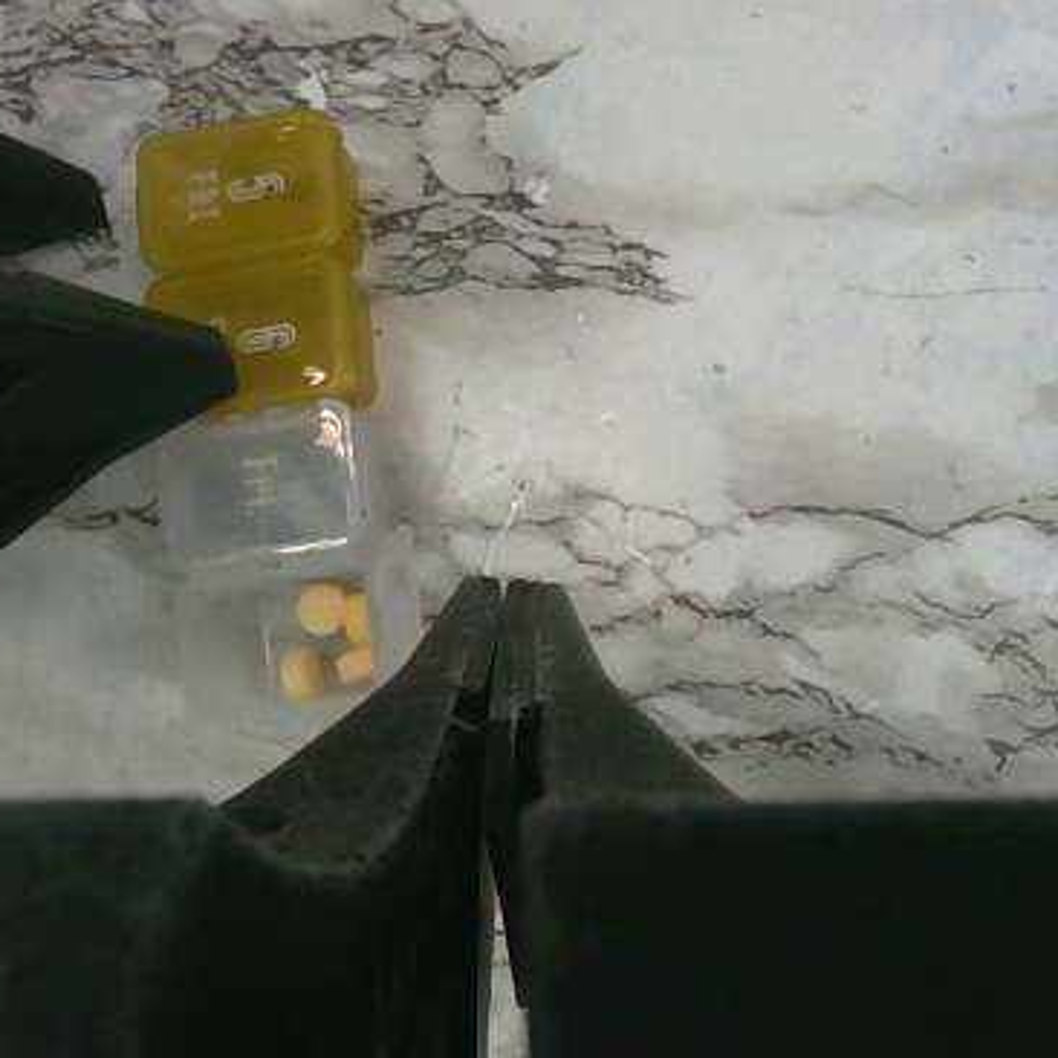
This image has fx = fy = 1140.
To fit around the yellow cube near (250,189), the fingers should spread 0.029 metres.
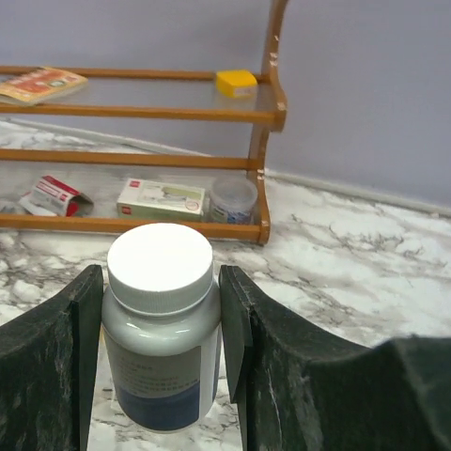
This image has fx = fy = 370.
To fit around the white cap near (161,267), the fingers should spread 0.036 metres.
